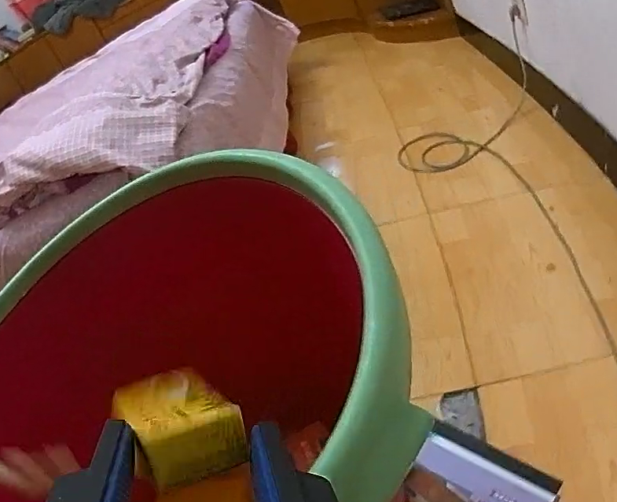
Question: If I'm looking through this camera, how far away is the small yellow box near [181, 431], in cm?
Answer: 11.1 centimeters.

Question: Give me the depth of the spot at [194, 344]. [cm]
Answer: 31.0 centimeters.

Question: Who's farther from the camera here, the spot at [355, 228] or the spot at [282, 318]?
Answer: The spot at [282, 318].

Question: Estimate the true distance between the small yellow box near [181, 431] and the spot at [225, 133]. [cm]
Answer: 82.4 centimeters.

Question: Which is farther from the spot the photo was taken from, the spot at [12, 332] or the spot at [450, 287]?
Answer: The spot at [450, 287].

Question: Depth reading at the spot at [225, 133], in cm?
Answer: 88.3 centimeters.

